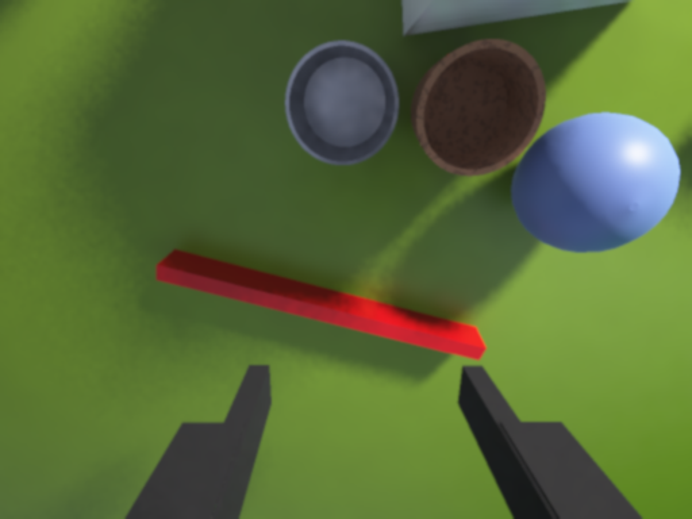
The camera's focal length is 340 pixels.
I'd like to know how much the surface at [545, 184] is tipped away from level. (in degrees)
62

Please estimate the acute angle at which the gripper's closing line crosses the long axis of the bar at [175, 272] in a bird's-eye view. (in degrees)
15

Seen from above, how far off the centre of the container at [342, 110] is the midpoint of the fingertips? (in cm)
9.1

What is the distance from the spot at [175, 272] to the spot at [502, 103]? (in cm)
18.1

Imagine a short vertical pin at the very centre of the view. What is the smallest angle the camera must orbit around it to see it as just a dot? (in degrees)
27

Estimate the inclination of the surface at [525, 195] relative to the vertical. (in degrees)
11

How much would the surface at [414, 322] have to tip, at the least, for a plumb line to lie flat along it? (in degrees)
1

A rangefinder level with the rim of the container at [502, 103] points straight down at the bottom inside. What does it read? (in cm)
2.7

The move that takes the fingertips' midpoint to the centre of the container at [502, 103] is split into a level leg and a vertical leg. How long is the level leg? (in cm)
9.8

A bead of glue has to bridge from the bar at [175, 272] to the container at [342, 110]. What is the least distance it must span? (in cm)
7.9

